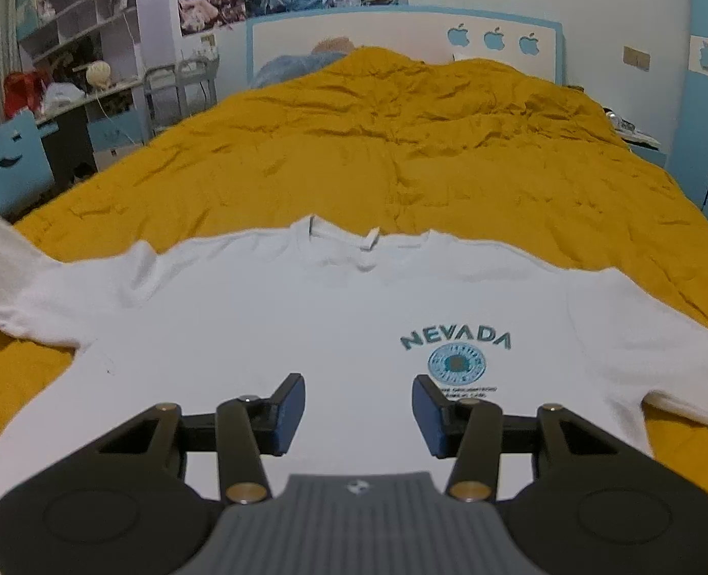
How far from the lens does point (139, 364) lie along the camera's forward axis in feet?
1.00

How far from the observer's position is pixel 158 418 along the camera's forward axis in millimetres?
81

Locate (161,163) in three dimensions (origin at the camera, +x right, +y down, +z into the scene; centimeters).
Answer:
(-49.3, -31.8, 85.1)

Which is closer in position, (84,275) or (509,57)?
(84,275)

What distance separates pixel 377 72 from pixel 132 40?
4.923 ft

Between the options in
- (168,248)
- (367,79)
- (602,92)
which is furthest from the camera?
(602,92)

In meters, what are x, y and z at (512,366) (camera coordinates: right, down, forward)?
(0.132, 0.066, 0.294)

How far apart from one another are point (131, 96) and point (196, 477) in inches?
83.58

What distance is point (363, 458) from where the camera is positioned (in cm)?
23.5

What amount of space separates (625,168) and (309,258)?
83.8 centimetres

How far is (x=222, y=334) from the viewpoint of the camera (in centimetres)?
34.1

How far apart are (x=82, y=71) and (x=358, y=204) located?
244.6cm

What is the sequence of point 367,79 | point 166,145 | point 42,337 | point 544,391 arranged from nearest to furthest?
point 544,391, point 42,337, point 166,145, point 367,79

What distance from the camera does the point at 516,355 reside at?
30.4cm

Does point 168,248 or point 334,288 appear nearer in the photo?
point 334,288

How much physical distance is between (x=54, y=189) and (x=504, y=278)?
94.02 inches

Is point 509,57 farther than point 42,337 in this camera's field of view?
Yes

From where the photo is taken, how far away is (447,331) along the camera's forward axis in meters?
0.34

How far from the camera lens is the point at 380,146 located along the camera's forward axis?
0.86 meters

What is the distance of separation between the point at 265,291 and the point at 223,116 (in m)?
0.91

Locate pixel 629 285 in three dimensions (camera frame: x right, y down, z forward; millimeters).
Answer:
(301, -3, 337)

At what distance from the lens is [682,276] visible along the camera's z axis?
0.38 metres

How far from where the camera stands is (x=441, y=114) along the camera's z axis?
3.637ft
